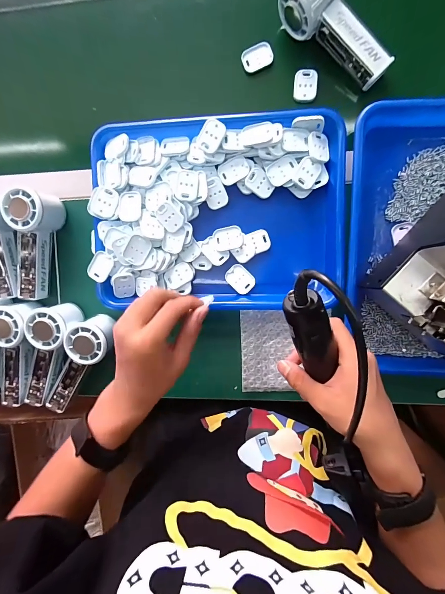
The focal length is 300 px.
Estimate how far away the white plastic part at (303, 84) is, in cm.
39.4
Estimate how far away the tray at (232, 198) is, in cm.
40.1
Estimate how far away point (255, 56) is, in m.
0.395
